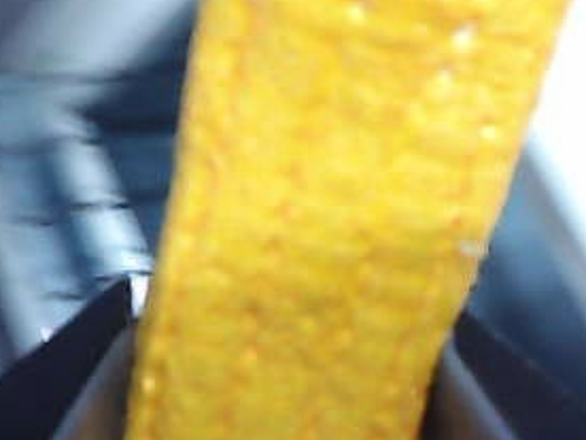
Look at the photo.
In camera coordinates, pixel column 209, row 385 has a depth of 10.1 cm.
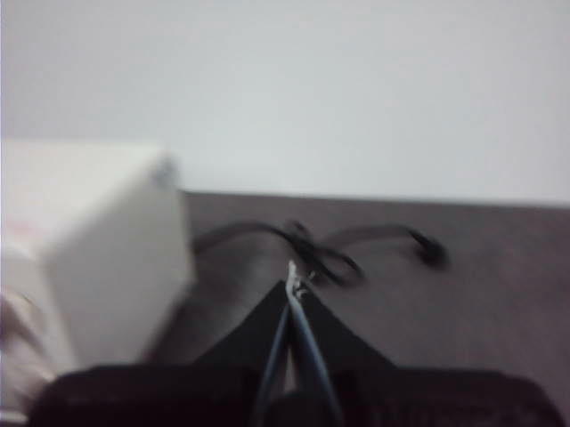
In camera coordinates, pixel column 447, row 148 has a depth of 68.5 cm.
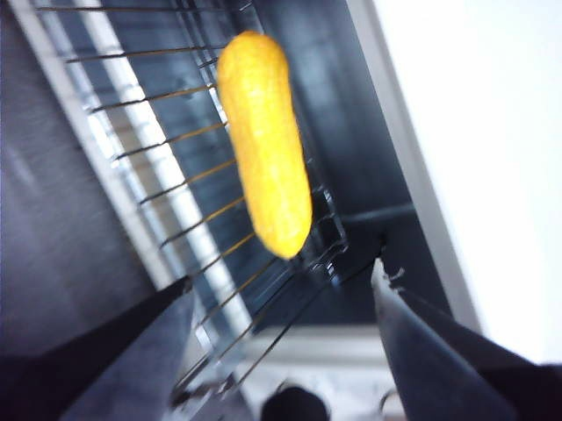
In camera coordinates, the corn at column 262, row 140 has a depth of 22.2 cm.
